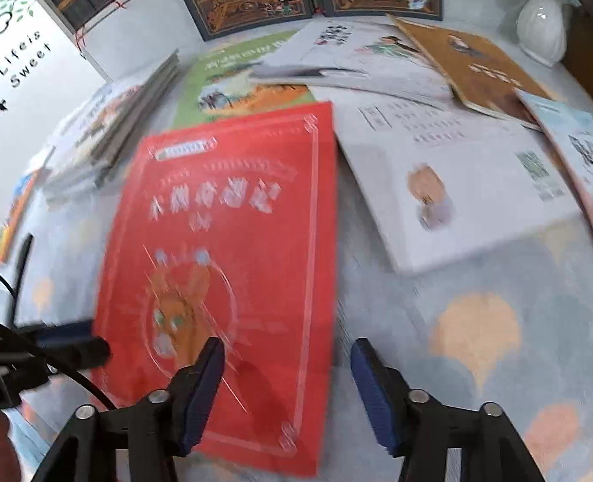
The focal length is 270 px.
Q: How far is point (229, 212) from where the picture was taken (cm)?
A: 15.5
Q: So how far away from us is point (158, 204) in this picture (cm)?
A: 17.1
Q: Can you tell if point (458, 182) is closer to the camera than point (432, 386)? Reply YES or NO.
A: NO.
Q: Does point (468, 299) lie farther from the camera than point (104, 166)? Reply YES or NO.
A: NO.
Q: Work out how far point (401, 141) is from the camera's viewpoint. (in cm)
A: 15.9
